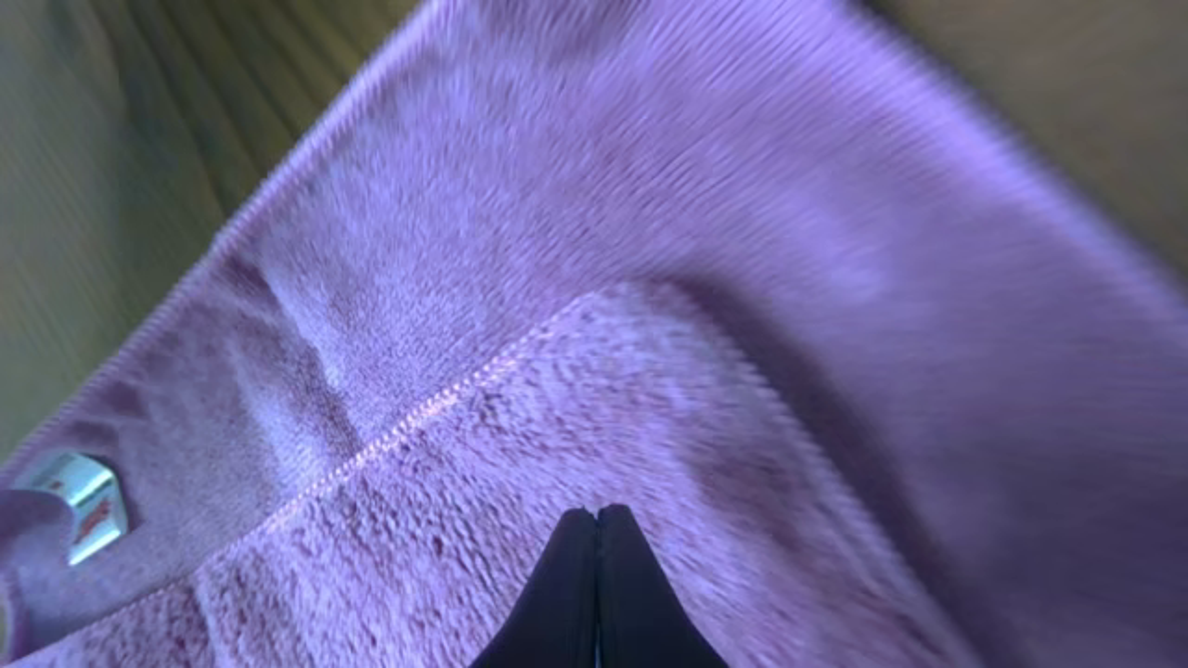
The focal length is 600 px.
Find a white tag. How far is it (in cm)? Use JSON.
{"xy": [71, 475], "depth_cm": 18.8}
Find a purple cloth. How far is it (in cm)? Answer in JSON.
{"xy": [567, 147], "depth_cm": 13.8}
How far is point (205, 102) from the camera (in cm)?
17.7
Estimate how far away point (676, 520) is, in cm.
12.3
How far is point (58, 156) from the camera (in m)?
0.199
